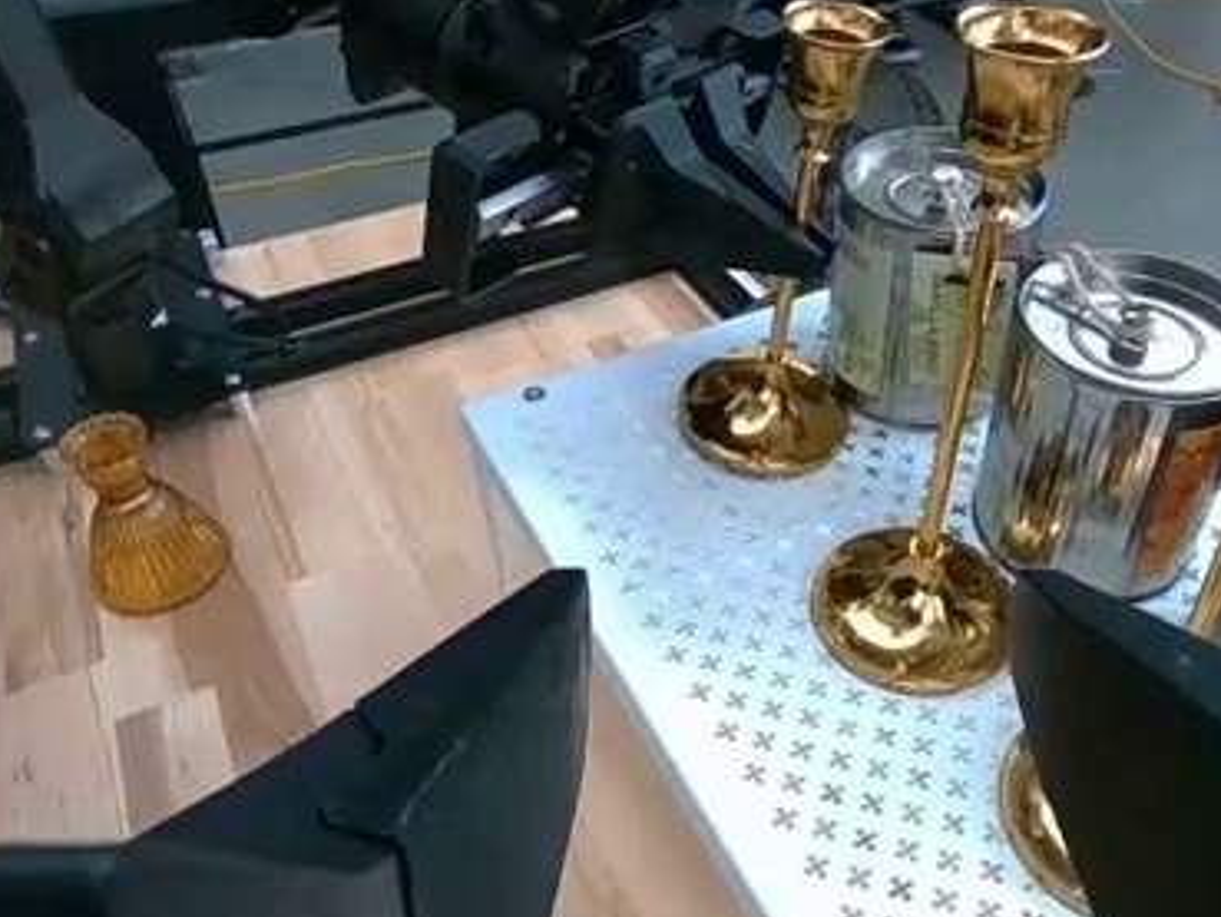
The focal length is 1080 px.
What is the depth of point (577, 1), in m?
0.345
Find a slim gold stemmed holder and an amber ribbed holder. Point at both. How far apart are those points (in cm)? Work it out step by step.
Slim gold stemmed holder: at (759, 408), depth ≈ 41.1 cm
Amber ribbed holder: at (157, 541), depth ≈ 54.2 cm
Difference across the image ≈ 30.7 cm
Depth difference = 54.2 - 41.1 = 13.1 cm
Straight-line distance = √(difference across the image² + depth difference²) = √(30.7² + 13.1²) = 33.4 cm
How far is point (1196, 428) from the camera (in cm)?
30.7
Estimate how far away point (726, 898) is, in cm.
42.8
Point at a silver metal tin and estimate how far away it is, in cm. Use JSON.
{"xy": [1120, 418], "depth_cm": 31.0}
